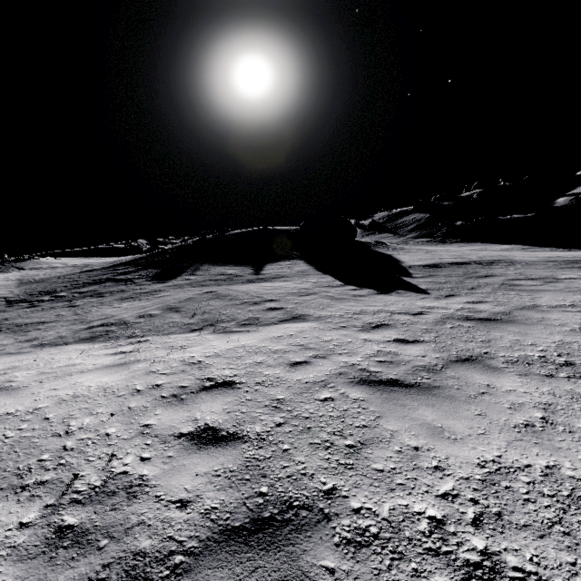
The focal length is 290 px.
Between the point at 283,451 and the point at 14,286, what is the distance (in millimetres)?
29528

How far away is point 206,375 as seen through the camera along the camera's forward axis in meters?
4.36

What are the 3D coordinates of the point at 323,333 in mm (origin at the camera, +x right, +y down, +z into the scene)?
(716, 932, 6277)

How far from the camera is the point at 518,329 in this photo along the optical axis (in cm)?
605

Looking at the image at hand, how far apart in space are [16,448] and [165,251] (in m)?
27.2

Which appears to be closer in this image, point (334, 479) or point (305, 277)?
point (334, 479)

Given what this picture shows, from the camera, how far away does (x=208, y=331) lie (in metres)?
7.55

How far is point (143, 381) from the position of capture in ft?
13.7

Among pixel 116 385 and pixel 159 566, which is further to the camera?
pixel 116 385

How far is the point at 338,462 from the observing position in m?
2.66

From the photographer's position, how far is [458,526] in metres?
2.05

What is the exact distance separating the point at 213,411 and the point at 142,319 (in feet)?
23.3

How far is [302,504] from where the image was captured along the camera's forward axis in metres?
2.25

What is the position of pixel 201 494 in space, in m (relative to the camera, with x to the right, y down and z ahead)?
(-0.71, 1.65, 2.35)

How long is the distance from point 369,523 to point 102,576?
1760 millimetres

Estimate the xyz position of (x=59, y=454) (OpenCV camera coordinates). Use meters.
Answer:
(-2.21, 1.57, 2.78)

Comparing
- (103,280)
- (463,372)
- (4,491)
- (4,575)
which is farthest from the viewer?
(103,280)

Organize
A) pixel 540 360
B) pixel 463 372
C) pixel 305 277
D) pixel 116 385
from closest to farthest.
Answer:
pixel 116 385 → pixel 463 372 → pixel 540 360 → pixel 305 277

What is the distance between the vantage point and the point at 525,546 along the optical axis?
1905 millimetres

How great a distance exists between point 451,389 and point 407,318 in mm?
3435

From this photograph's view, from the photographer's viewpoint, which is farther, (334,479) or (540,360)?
(540,360)

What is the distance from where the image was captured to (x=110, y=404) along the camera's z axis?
11.8 ft

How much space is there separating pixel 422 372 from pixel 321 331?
96.1 inches
